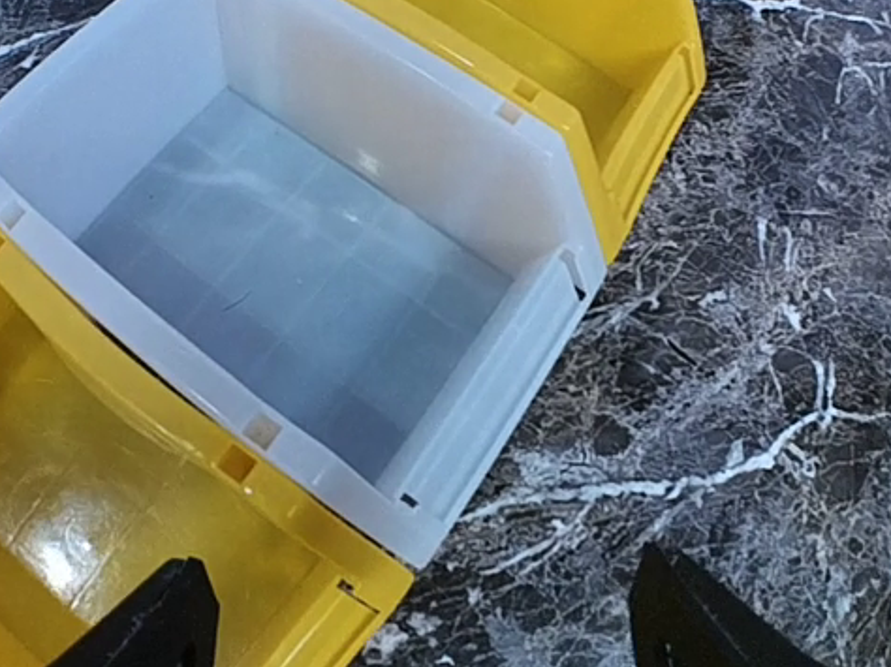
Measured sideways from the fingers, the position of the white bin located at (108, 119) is 10.7cm left.
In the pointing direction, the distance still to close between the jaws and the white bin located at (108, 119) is 13.9cm.
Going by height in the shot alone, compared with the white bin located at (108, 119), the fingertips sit lower.
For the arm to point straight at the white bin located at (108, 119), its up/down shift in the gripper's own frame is 4.7cm up.
